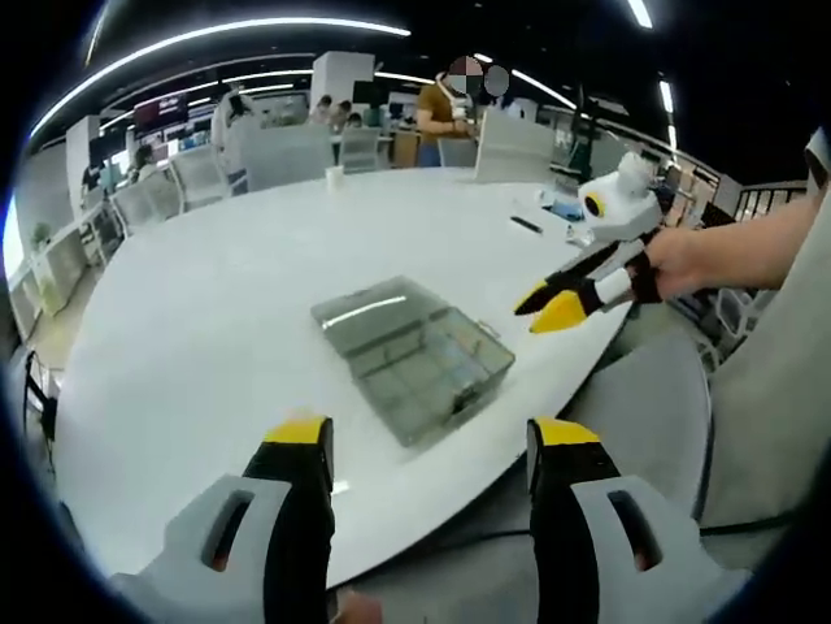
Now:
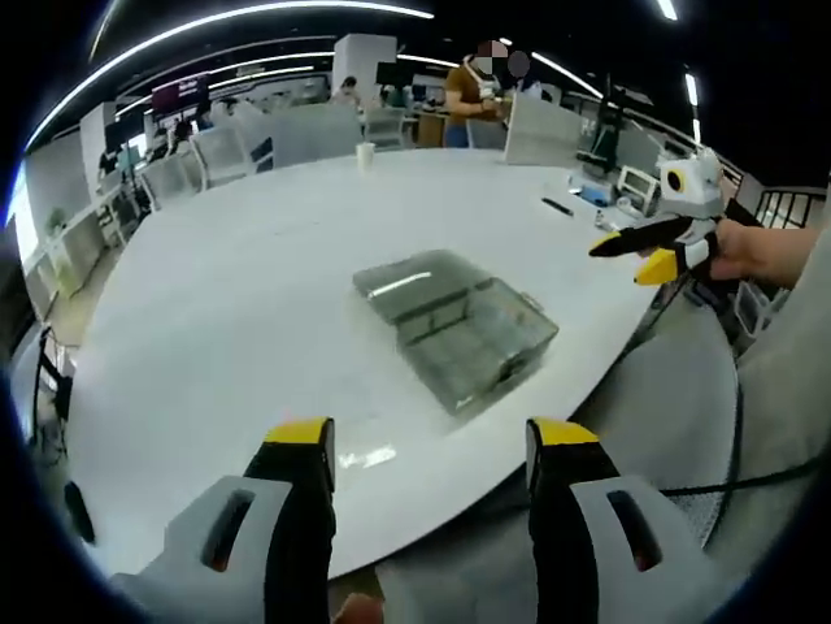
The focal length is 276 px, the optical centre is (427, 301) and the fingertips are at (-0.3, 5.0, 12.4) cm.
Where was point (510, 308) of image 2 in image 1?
[467, 337]
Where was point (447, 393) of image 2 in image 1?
[400, 426]
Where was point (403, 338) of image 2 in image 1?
[357, 371]
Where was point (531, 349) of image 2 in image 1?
[483, 381]
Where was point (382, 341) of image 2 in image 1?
[337, 373]
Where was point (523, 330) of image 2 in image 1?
[480, 360]
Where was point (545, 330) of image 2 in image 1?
[502, 359]
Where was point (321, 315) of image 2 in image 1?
[280, 347]
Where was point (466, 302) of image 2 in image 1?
[421, 333]
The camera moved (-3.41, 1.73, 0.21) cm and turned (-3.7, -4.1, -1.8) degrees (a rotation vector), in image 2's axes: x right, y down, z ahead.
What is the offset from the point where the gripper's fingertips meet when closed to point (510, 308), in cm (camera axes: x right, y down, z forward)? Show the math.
In image 1: (467, 337)
Lens distortion: too large to triangulate
Depth ~ 36.0 cm
Right of the camera ~ 11.2 cm
Down from the camera ~ 0.9 cm
From the fingertips = (right, down, depth) - fingertips = (11.2, 0.9, 36.0) - (-0.3, 5.0, 12.4) = (11.5, -4.1, 23.6) cm
Would the fingertips close on that exact spot? no
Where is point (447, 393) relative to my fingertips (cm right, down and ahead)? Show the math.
In image 1: (400, 426)
Lens distortion: too large to triangulate
Depth ~ 26.7 cm
Right of the camera ~ 2.0 cm
Down from the camera ~ 9.2 cm
From the fingertips = (right, down, depth) - fingertips = (2.0, 9.2, 26.7) - (-0.3, 5.0, 12.4) = (2.3, 4.2, 14.3) cm
Would the fingertips close on that exact spot? no
